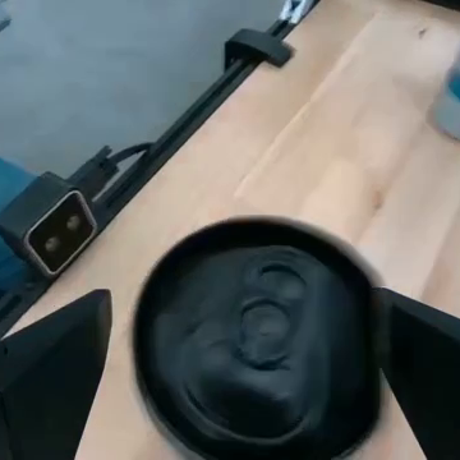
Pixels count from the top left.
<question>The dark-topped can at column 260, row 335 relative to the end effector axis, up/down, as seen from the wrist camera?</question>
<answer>0.002 m down</answer>
